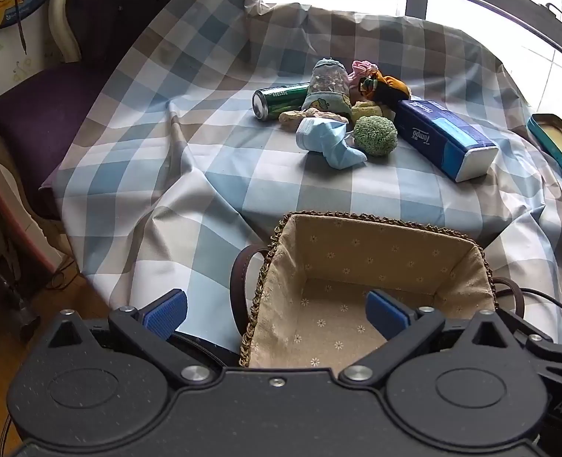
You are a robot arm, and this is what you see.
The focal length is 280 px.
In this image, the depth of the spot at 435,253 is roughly 283 mm.
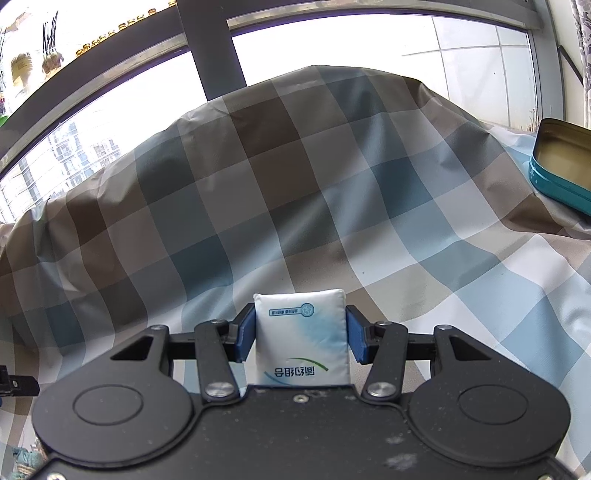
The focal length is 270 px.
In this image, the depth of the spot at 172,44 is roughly 391 mm.
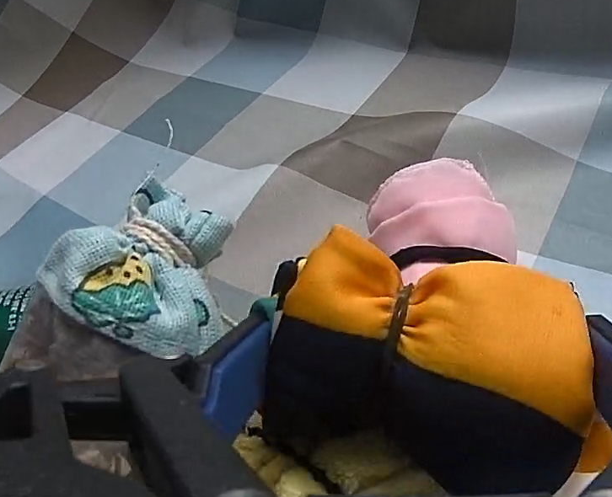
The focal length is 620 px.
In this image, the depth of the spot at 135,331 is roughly 144 mm.
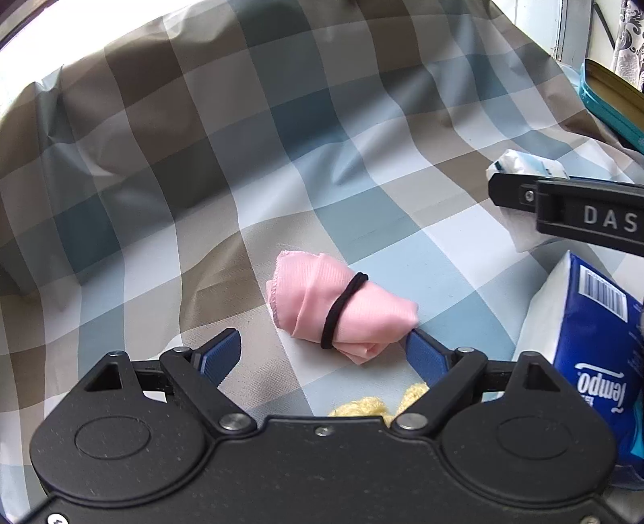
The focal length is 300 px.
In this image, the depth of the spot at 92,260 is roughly 239 mm.
